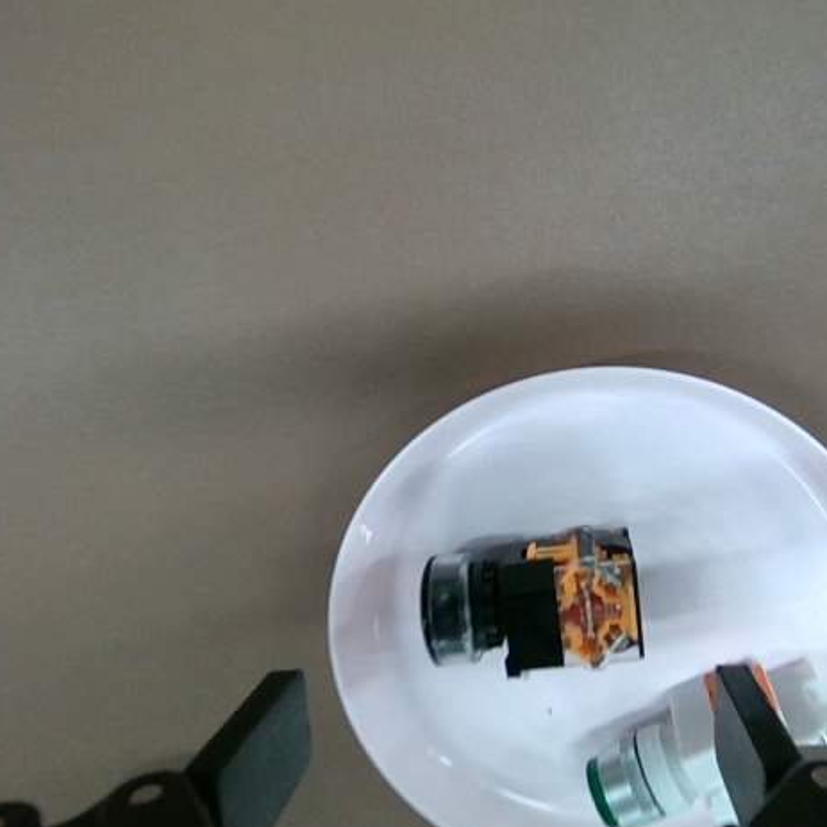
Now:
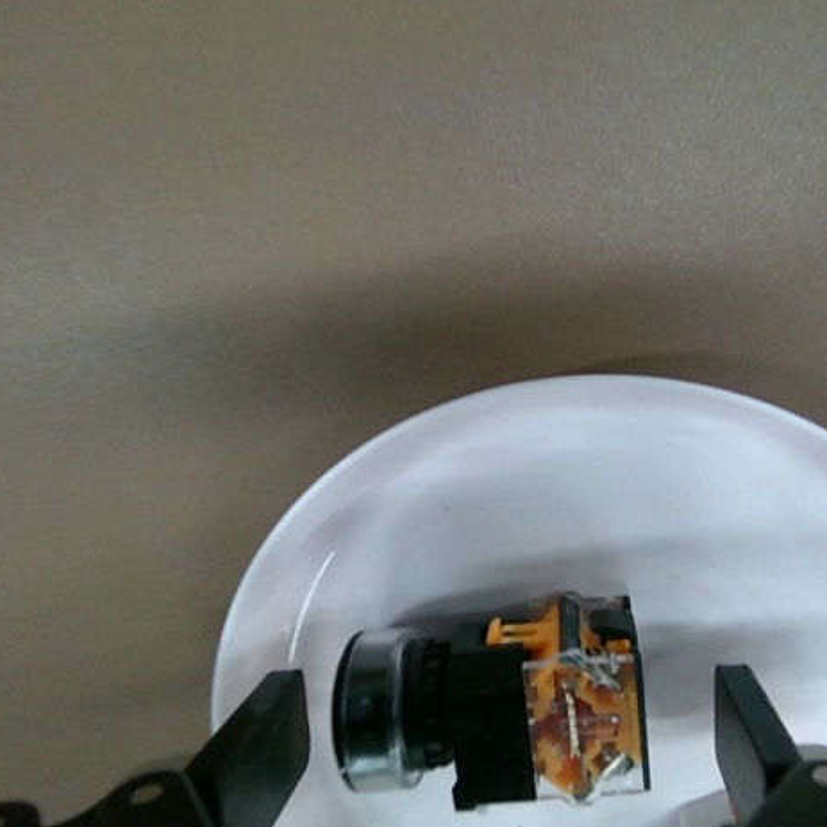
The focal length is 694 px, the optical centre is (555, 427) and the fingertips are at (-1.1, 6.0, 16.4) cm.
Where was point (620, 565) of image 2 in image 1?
[621, 504]
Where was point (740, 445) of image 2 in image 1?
[705, 416]
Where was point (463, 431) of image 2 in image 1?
[505, 410]
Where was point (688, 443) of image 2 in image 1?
[670, 416]
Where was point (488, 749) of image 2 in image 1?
[530, 629]
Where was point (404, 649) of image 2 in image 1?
[468, 566]
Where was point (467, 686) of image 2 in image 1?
[514, 586]
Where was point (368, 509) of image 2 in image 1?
[437, 470]
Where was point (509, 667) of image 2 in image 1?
[543, 574]
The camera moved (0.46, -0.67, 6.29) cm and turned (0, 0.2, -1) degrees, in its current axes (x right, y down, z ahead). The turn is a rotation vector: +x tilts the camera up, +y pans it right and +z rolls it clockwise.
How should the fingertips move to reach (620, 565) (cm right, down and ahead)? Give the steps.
In image 1: (621, 504)
Lens distortion: small
Corrected for the turn = (621, 504) rotated by (0, -0.2, 1) degrees = (617, 505)
Parallax in y = 505 − 565 = -60 px
Pixels from centre = 505 − 427 = 78 px
Depth = (focal length × move down − pixels from centre × move ahead) ÷ parallax = (694 × (-0.67) − 78 × 6.29) ÷ (-60) = (-464.98 − 490.62) ÷ (-60) = -955.6 ÷ (-60) = 15.9 cm
Right of the camera = (x − centre x) × depth ÷ focal length = (620 − 555) × 15.9 ÷ 694 = 1.5 cm
Down from the camera = (y − centre y) × depth ÷ focal length = (565 − 427) × 15.9 ÷ 694 = 3.2 cm
Offset = (right, down, depth) − fingertips = (1.5, 3.2, 15.9) − (-1.1, 6.0, 16.4) = (2.6, -2.8, -0.5) cm
Between the fingers? no
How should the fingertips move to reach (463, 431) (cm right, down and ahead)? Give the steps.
In image 1: (505, 410)
Lens distortion: small
Corrected for the turn = (505, 410) rotated by (0, -0.2, 1) degrees = (503, 409)
Parallax in x = 503 − 463 = 40 px
Pixels from centre = 503 − 555 = -52 px
Depth = (focal length × move right − pixels from centre × move ahead) ÷ parallax = (694 × 0.46 − (-52) × 6.29) ÷ 40 = (319.24 − (-327.08)) ÷ 40 = 646.32 ÷ 40 = 16.2 cm
Right of the camera = (x − centre x) × depth ÷ focal length = (463 − 555) × 16.2 ÷ 694 = -2.1 cm
Down from the camera = (y − centre y) × depth ÷ focal length = (431 − 427) × 16.2 ÷ 694 = 0.1 cm
Offset = (right, down, depth) − fingertips = (-2.1, 0.1, 16.2) − (-1.1, 6.0, 16.4) = (-1.0, -5.9, -0.2) cm
Between the fingers? no
